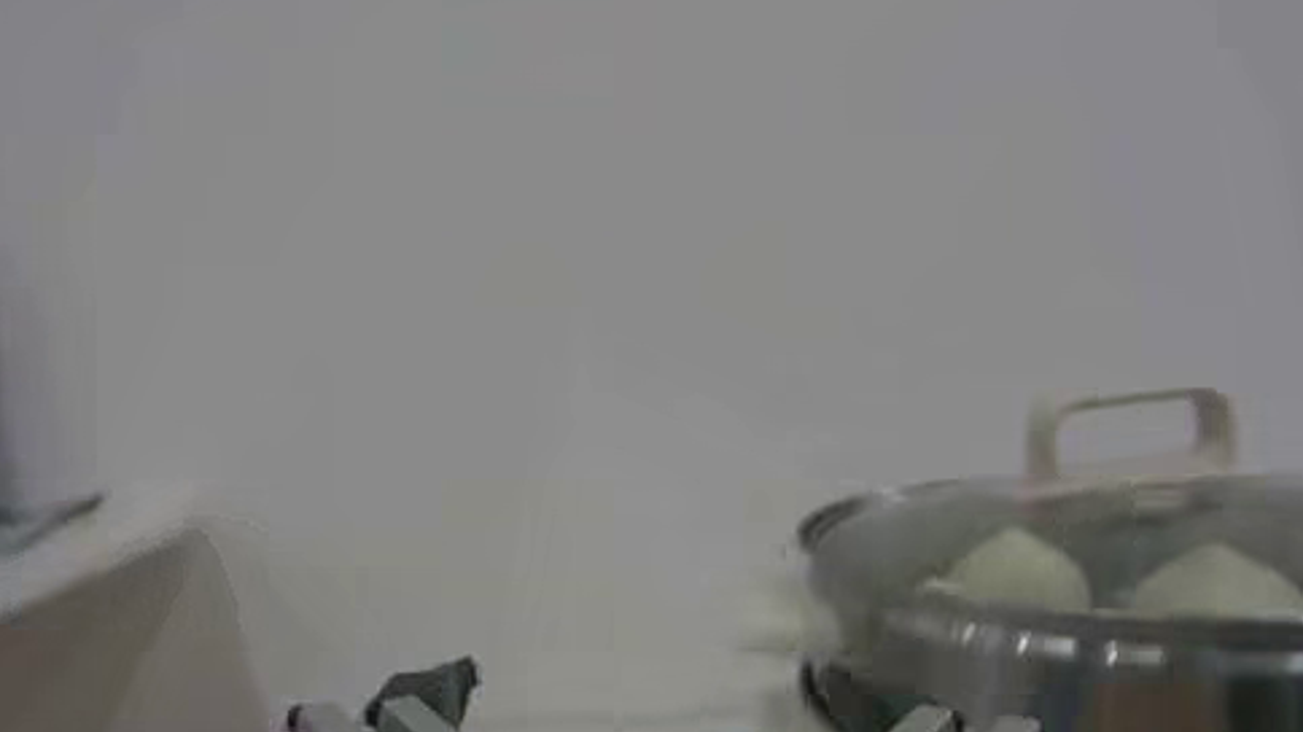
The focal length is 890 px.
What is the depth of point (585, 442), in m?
0.726
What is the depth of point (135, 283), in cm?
73.1
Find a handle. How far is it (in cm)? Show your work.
Position in the image: (1215, 421)
Edge pixels: (1027, 446), (1233, 430)
Span in pixels = sqrt((1233 - 1027)^2 + (446 - 430)^2) = 207 px
Real span: about 15.8 cm
Distance = focal length * real span / span in pixels = 890 * 15.8 / 207 = 67.9 cm
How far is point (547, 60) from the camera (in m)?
0.698
